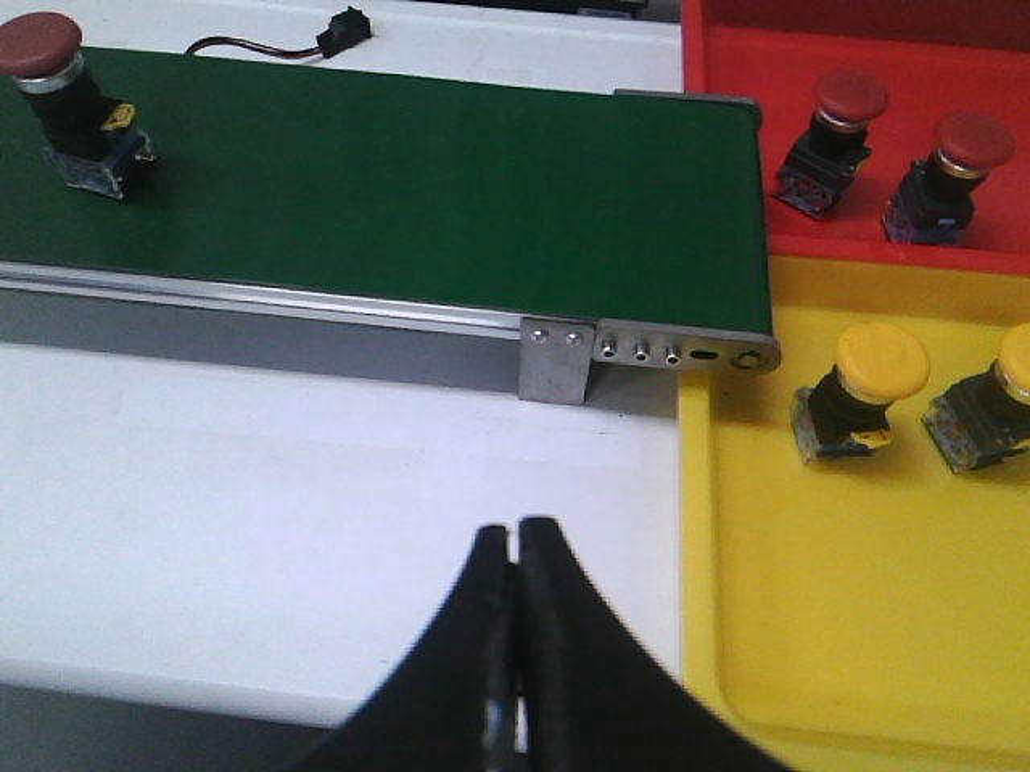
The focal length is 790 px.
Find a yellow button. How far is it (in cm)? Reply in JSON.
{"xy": [881, 361], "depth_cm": 32.5}
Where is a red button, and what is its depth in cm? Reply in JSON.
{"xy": [848, 95], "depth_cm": 41.3}
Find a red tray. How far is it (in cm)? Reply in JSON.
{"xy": [945, 57], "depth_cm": 55.1}
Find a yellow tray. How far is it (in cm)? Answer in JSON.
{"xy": [856, 587], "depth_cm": 35.2}
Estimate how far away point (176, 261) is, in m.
0.360
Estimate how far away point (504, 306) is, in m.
0.350
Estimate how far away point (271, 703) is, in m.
0.327
